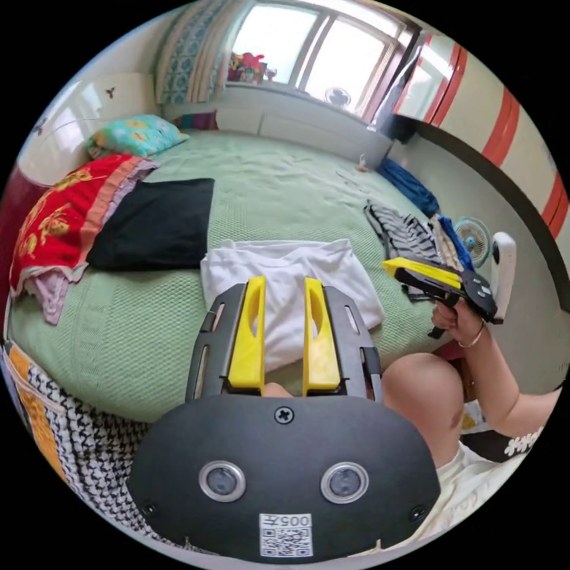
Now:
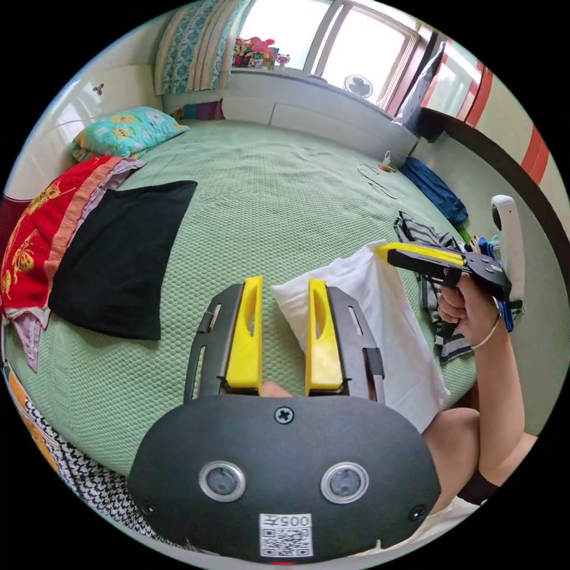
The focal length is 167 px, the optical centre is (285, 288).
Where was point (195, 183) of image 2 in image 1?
[213, 180]
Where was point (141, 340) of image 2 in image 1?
[190, 270]
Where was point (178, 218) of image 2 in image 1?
[208, 201]
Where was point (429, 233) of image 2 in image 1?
[395, 216]
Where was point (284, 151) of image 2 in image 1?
[275, 158]
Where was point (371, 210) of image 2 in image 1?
[346, 200]
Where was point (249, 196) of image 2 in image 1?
[255, 190]
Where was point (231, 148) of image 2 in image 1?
[232, 155]
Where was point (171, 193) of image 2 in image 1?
[196, 186]
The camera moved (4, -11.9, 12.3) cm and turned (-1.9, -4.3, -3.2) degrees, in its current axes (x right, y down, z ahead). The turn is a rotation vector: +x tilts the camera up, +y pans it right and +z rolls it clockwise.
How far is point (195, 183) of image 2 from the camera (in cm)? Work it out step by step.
Same point in image 1: (213, 180)
Lens distortion: too large to triangulate
Depth ≈ 32.6 cm
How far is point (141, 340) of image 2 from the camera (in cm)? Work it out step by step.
Same point in image 1: (190, 270)
Lens distortion: too large to triangulate
Depth ≈ 16.4 cm
